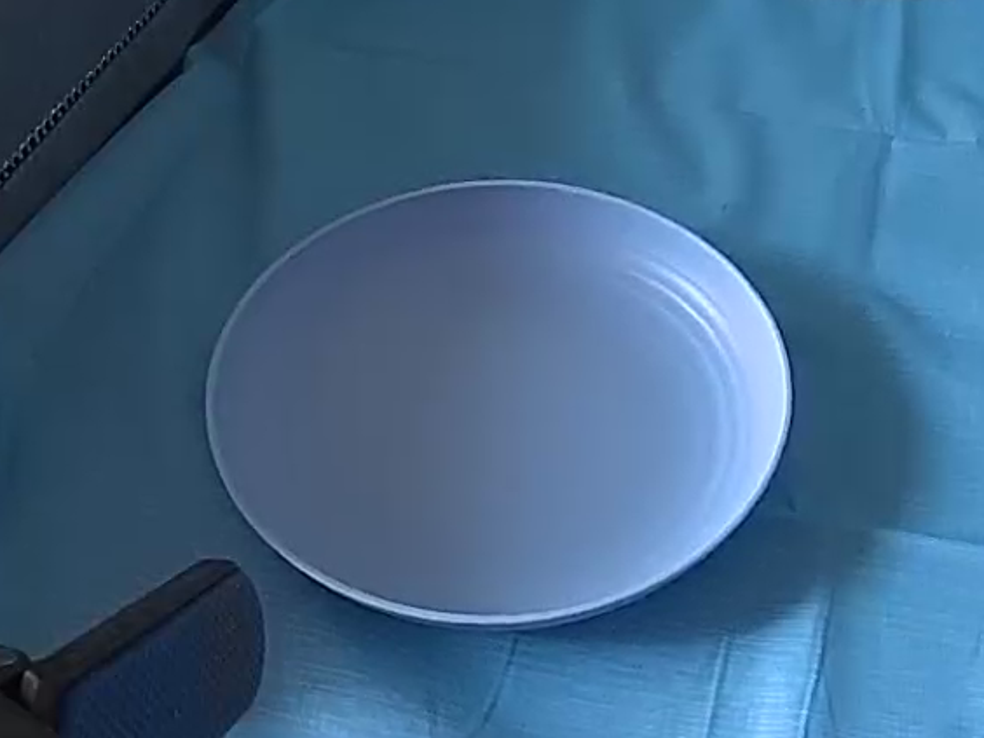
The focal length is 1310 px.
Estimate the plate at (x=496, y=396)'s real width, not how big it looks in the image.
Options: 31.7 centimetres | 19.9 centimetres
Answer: 19.9 centimetres
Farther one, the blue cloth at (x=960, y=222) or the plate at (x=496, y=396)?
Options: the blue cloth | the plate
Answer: the blue cloth
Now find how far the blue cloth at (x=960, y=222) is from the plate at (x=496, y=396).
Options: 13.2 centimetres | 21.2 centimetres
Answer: 21.2 centimetres
